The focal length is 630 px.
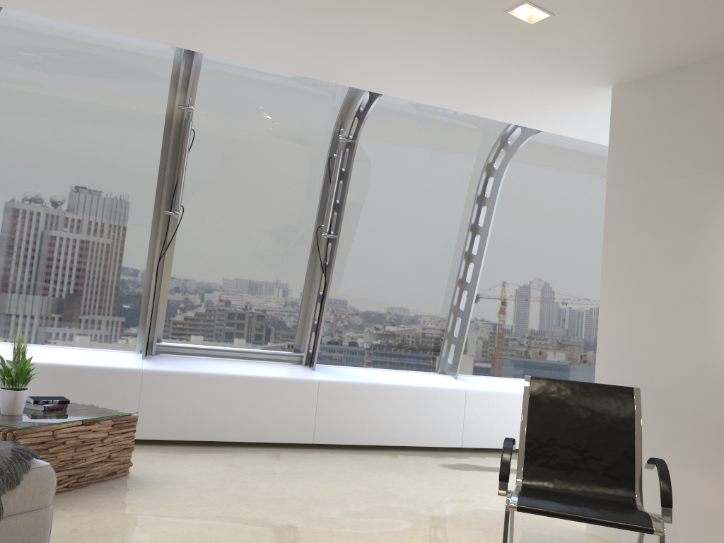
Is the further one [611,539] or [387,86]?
[387,86]

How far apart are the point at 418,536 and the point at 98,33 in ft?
13.9

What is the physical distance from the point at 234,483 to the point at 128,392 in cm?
146

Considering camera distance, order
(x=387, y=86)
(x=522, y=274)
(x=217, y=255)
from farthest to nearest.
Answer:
(x=522, y=274)
(x=217, y=255)
(x=387, y=86)

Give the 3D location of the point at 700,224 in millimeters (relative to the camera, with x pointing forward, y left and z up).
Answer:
(3592, -1938, 269)

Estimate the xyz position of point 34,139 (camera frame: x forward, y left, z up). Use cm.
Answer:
(508, 265, 107)

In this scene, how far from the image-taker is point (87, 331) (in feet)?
18.2

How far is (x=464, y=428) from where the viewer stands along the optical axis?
625cm

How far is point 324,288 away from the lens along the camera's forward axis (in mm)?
5866

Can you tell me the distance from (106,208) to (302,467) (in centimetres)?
273

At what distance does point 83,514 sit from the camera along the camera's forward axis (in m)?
3.40

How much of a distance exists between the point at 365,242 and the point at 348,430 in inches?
70.9

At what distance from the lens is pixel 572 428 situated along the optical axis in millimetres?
3421

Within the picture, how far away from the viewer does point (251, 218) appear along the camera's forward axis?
5.76 meters

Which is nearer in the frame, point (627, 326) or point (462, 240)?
point (627, 326)

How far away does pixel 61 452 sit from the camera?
372 cm

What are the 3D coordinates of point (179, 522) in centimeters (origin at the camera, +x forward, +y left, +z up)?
(342, 99, -137)

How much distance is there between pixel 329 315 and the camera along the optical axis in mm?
6218

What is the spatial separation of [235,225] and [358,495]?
106 inches

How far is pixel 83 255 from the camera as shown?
539 centimetres

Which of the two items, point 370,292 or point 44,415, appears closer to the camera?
point 44,415

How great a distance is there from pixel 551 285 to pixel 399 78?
3498 millimetres

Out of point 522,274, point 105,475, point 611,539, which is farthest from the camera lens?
point 522,274
